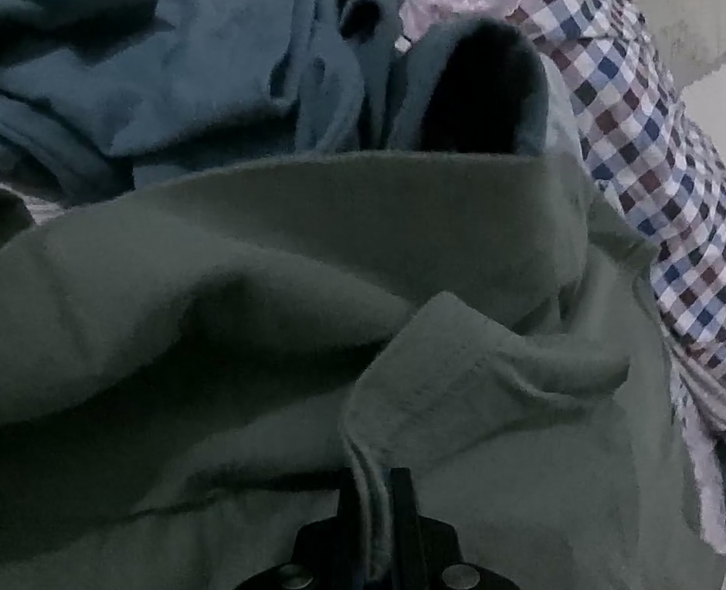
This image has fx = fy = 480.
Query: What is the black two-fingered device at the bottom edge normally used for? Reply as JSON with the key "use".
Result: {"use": "gripping and picking up objects"}
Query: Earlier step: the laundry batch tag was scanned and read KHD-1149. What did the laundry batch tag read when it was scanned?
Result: KHD-1149
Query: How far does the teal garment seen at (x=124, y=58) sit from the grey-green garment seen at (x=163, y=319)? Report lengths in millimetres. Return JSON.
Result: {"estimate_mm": 121}
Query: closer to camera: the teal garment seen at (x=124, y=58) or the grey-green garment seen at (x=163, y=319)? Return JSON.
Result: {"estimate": "grey-green garment"}
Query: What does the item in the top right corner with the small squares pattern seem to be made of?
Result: Woven fabric
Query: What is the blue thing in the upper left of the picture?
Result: It is a crumpled piece of blue cloth, probably a garment.
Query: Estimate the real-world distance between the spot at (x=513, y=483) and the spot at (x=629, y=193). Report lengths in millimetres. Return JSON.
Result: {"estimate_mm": 540}
